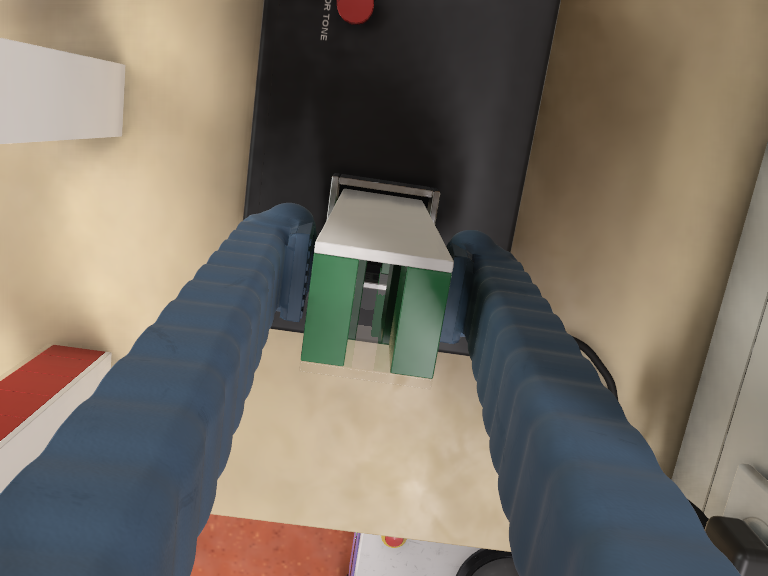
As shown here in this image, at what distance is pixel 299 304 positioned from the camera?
27.3 centimetres

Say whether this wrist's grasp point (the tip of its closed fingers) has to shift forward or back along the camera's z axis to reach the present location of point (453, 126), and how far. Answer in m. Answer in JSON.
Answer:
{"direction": "forward", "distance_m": 0.068}

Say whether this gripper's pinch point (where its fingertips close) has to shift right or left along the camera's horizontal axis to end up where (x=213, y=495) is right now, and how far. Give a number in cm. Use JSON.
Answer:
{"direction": "left", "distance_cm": 3.1}

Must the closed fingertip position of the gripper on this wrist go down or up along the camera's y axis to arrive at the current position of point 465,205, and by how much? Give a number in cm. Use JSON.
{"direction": "up", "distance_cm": 4.0}

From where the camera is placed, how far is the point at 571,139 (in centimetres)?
44.2

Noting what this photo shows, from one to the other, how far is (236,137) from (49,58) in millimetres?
130

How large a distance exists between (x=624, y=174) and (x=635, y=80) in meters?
0.061

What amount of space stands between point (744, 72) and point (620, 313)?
17.8cm

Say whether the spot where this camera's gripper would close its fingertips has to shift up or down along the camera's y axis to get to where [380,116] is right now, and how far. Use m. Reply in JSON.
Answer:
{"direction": "up", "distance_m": 0.088}

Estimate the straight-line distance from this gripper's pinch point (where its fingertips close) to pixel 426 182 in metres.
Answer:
0.096

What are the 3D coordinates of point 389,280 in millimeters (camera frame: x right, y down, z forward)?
(2, -3, 261)

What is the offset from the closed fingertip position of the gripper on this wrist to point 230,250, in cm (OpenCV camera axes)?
(-5.1, -0.5, -7.1)

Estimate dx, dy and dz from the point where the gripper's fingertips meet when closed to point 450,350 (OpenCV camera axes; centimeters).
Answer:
(4.4, 4.6, 10.1)

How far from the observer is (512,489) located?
0.146 metres

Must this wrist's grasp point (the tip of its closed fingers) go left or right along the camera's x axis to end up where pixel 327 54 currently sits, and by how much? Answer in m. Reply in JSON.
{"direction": "left", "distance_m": 0.028}

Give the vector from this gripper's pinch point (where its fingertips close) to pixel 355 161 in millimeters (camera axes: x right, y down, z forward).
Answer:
(-13, -64, 73)

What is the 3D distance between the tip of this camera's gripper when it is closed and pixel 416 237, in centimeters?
5.5

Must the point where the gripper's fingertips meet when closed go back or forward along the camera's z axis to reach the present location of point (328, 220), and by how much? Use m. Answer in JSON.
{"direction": "back", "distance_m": 0.044}

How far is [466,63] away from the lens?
363mm

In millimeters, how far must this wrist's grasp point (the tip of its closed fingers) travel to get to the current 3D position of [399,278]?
55
